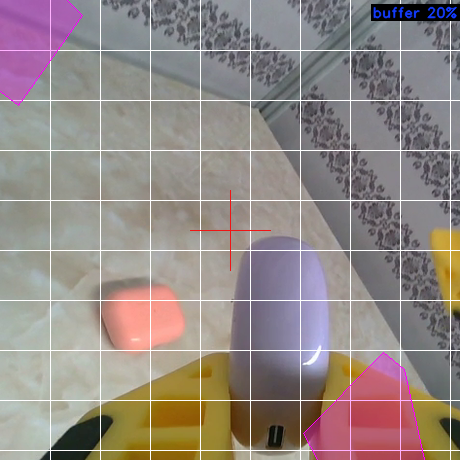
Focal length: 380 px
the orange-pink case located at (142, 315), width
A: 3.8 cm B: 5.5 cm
B
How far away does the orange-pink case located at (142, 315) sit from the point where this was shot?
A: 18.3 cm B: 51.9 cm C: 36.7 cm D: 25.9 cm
D
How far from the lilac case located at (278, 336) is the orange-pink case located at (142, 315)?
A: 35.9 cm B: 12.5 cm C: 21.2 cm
C
